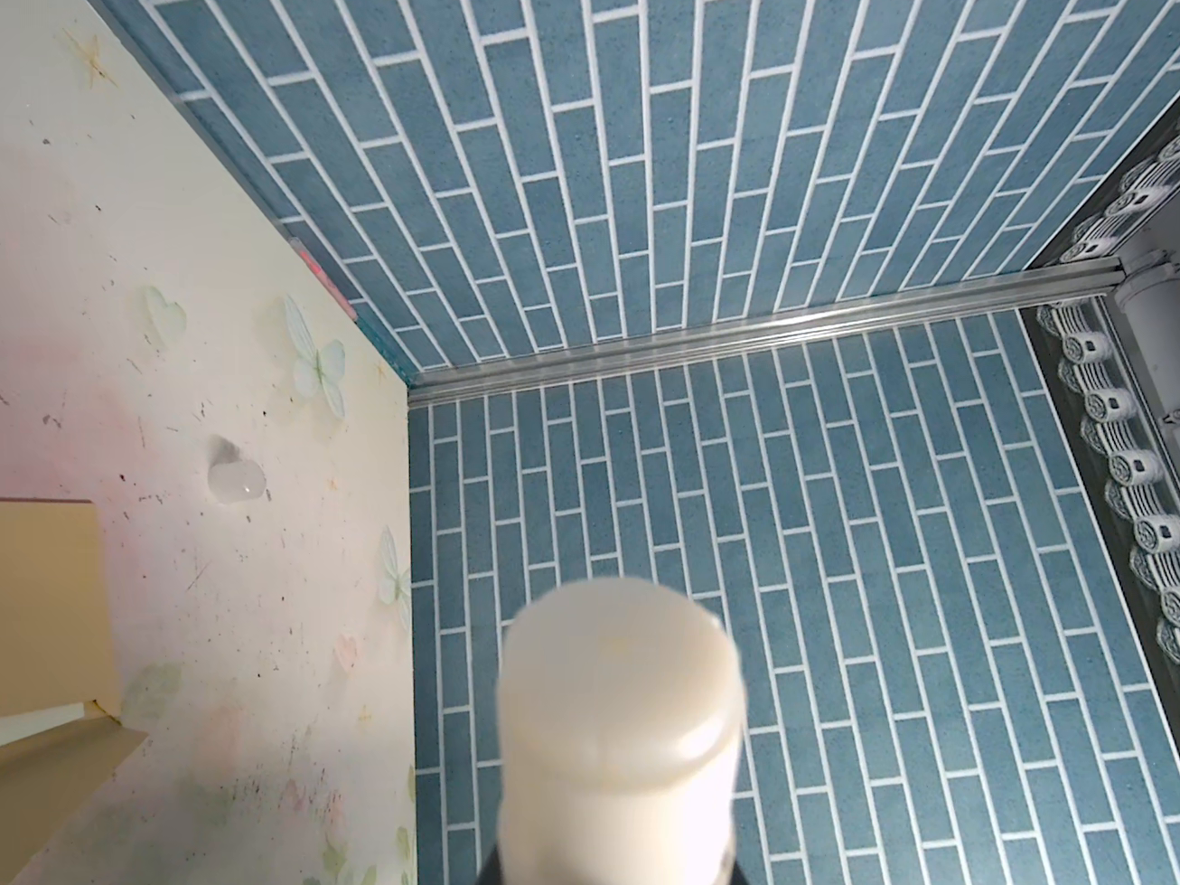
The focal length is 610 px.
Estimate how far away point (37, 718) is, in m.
0.278
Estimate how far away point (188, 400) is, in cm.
40.1
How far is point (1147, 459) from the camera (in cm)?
73.9
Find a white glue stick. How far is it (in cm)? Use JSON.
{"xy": [623, 701], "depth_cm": 5.2}
